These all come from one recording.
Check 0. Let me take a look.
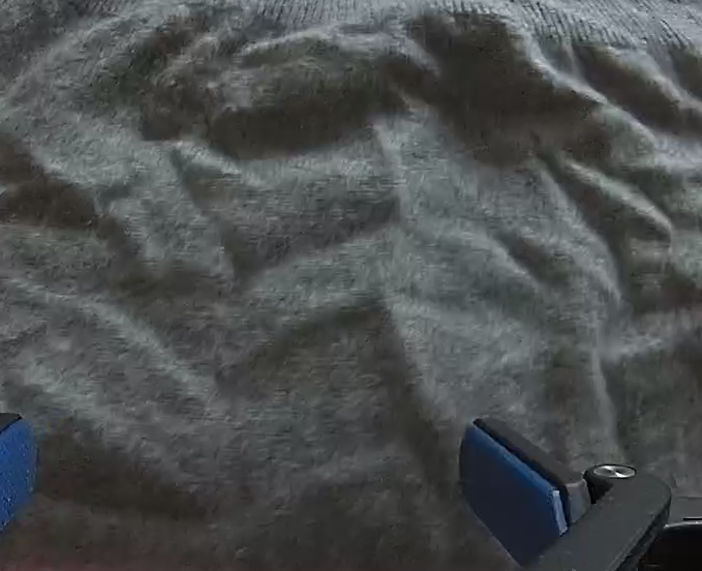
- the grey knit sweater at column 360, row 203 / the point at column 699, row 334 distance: 10.7 centimetres.
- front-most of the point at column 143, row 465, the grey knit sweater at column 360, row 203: The point at column 143, row 465.
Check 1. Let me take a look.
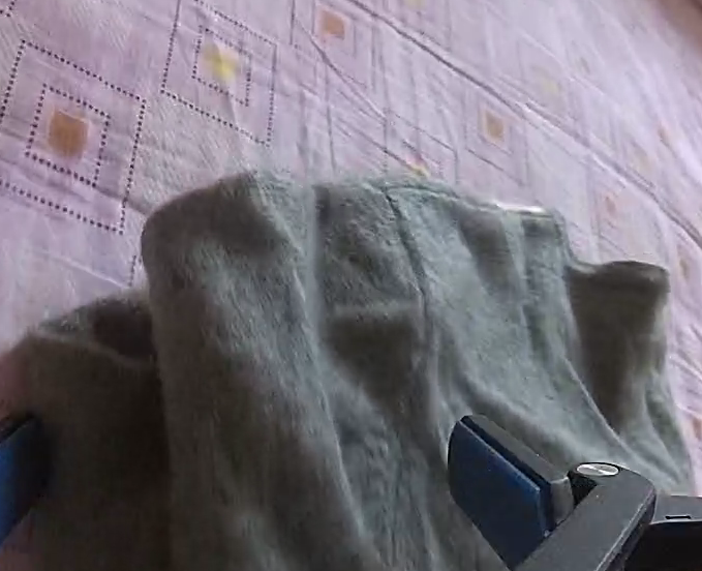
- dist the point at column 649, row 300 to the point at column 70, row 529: 19.8 centimetres.
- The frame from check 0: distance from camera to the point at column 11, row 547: 17.8 centimetres.
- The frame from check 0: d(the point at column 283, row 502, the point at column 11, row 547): 7.2 centimetres.
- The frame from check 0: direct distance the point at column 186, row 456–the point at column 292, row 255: 5.9 centimetres.
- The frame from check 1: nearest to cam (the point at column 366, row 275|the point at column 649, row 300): The point at column 366, row 275.
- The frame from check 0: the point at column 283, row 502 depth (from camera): 18.8 centimetres.
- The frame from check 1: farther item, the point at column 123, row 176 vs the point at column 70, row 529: The point at column 123, row 176.
